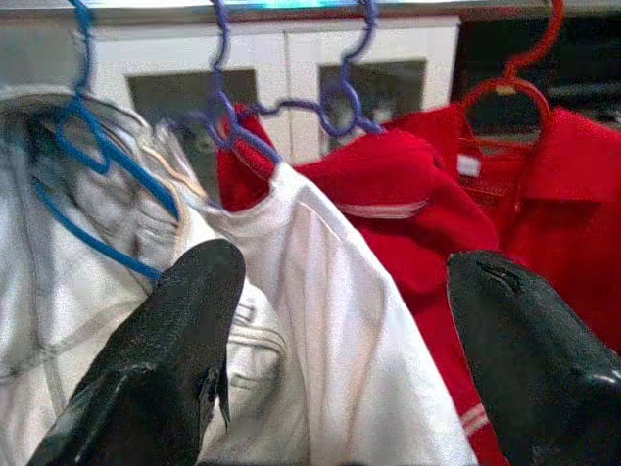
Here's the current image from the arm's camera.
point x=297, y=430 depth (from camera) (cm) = 30.4
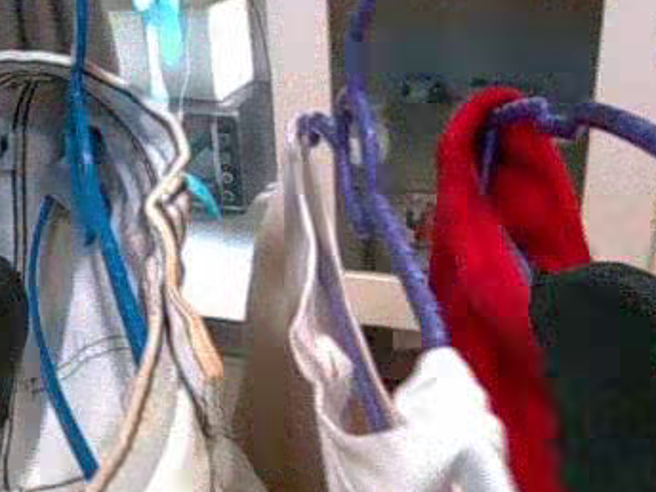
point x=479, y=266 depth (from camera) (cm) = 26.7
